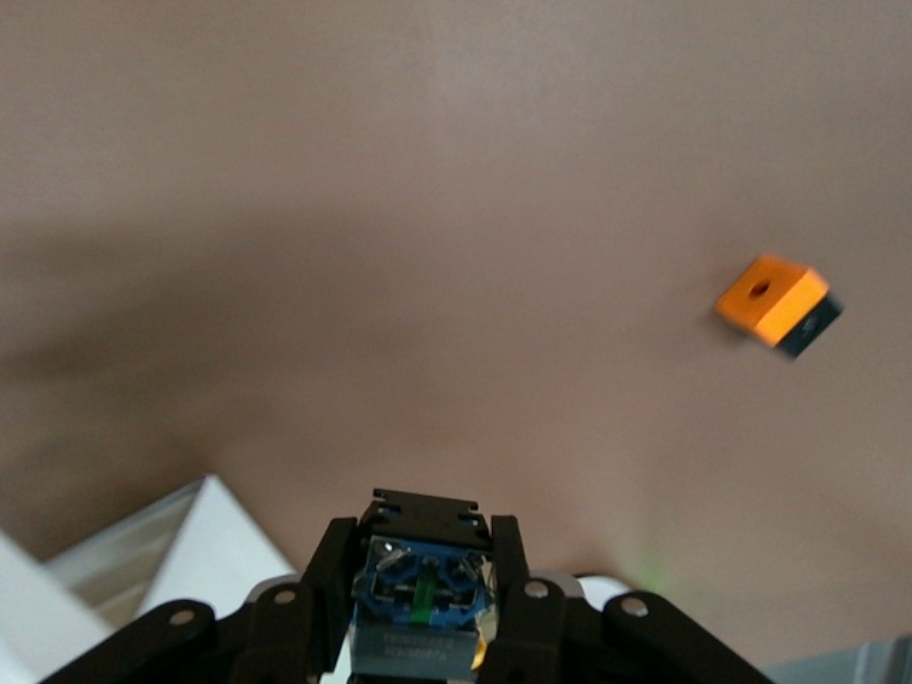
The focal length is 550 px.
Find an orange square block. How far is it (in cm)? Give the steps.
Pixel: (773, 299)
Edges: (745, 270), (814, 340)
Apparent size = √((814 - 745)² + (340 - 270)²) = 98 px
Physical size ≈ 9.8 cm
Depth = focal length · physical size / apparent size = 550 · 9.8 / 98 = 55.0 cm
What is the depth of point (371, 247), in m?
0.539
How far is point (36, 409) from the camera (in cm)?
55.9
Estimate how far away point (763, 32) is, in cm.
50.7
